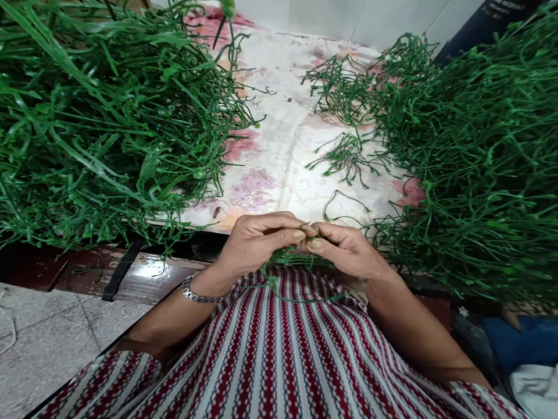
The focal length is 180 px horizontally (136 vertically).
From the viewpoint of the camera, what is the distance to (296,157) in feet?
1.036

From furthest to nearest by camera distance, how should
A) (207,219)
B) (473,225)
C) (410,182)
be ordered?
(410,182) → (207,219) → (473,225)

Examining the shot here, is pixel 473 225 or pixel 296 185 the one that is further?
pixel 296 185

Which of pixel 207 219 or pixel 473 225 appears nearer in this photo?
pixel 473 225

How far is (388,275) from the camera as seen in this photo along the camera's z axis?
0.676 feet

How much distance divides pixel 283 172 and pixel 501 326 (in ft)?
3.139

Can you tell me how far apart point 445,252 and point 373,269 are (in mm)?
83

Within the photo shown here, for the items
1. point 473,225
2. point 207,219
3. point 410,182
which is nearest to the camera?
point 473,225

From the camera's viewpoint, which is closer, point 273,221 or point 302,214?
point 273,221

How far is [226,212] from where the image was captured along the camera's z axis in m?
0.285

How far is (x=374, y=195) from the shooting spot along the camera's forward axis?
30.3cm

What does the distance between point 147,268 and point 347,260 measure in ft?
1.892

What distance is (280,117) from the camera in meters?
0.348

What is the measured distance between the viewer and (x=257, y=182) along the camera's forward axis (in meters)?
0.304

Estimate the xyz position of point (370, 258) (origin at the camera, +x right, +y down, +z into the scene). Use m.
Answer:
(0.097, 0.069, 0.196)

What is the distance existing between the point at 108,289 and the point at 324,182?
0.674 m

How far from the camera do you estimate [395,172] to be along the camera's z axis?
1.037 ft

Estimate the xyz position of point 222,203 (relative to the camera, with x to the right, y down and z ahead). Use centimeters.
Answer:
(-8.8, -1.4, 28.9)

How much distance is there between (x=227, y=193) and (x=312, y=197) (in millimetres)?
138

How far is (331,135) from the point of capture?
1.097 feet

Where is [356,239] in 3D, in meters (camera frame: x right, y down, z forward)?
(0.084, 0.042, 0.199)

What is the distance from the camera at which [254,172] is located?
1.014ft

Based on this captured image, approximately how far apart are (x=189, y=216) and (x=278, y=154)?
201 mm
